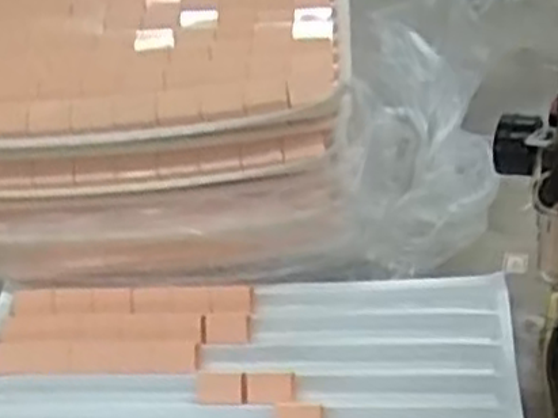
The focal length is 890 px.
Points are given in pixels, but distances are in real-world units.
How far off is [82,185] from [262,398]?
0.672ft

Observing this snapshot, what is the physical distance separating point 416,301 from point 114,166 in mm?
241

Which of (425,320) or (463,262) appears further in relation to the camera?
(463,262)

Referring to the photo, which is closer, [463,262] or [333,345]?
[333,345]

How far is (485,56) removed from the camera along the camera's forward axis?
922mm

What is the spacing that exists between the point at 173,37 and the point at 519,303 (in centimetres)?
33.3

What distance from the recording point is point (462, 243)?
2.334 feet

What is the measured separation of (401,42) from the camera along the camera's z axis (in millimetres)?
761

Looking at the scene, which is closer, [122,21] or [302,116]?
[302,116]

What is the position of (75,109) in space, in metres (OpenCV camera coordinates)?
(-0.141, -0.068, 0.640)

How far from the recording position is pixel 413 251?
0.708m

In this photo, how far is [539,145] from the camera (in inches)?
22.14

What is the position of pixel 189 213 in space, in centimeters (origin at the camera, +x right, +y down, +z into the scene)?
(-6.5, 0.4, 66.1)

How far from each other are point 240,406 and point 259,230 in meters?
0.137

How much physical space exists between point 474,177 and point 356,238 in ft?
0.381

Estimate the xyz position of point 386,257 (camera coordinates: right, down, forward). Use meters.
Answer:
(0.086, 0.039, 0.708)

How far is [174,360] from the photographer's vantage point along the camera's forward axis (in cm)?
63.6

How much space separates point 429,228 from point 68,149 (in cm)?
28.0

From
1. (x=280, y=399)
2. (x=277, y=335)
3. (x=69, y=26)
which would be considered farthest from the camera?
(x=69, y=26)

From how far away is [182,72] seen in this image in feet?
2.162

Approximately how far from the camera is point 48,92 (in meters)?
0.651

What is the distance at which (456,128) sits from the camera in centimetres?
79.7

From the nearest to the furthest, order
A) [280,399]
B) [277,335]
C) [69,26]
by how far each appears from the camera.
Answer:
[280,399] → [277,335] → [69,26]
